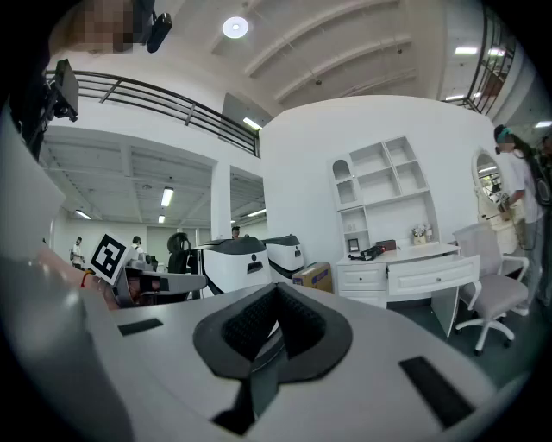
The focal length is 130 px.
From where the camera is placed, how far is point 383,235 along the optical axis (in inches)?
49.59

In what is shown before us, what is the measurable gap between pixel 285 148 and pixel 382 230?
208.6 centimetres

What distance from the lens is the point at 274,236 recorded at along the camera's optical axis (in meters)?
2.334

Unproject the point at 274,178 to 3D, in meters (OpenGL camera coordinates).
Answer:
(-0.058, 0.807, -2.431)

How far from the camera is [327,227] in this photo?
1712mm

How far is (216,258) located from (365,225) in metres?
1.600

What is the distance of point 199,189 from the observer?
318.4 centimetres

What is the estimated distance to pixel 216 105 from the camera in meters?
2.433

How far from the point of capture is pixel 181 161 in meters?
2.013

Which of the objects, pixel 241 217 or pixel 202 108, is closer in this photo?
pixel 202 108

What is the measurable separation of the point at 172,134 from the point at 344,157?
94.75 inches

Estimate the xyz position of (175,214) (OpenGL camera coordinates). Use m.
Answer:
(-4.311, 0.242, -4.671)

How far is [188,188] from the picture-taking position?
3017 millimetres

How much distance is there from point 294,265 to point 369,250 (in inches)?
32.77

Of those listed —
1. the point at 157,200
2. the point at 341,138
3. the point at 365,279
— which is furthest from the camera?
the point at 157,200

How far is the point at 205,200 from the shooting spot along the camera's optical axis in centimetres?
357.8

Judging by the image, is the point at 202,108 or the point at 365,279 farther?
the point at 202,108

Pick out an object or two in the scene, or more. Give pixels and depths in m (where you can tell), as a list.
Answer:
- hair dryer (373,253): 1.019 m
- drawer (435,273)
